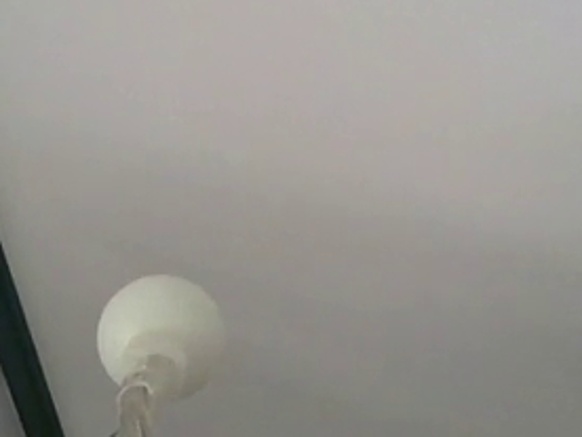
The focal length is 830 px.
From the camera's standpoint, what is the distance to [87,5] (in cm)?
49.8

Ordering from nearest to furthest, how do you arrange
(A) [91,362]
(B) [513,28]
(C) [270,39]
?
(B) [513,28] → (C) [270,39] → (A) [91,362]

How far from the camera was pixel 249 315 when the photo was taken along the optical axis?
510 millimetres

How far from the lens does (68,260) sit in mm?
645

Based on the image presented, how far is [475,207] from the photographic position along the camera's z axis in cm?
36.8

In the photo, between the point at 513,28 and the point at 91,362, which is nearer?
the point at 513,28

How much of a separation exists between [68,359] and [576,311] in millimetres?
496

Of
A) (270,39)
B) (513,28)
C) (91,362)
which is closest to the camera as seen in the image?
(513,28)

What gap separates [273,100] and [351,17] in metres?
0.068

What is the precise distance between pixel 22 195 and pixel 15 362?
196 mm

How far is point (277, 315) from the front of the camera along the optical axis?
1.613ft

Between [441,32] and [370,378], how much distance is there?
19.8cm

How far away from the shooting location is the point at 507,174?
1.156 ft

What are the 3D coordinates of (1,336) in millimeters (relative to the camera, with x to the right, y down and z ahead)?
(-273, 110, 748)

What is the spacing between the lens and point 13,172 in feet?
2.131

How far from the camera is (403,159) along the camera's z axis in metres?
0.385

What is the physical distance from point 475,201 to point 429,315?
0.071 m

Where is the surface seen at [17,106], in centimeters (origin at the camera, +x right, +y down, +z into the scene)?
(-20.0, -8.1, 60.1)

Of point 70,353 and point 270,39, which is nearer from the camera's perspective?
point 270,39

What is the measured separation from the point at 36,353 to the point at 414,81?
534 mm

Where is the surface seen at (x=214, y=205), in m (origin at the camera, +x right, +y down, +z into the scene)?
(-0.046, -0.007, 0.492)

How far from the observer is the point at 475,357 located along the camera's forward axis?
0.402 metres
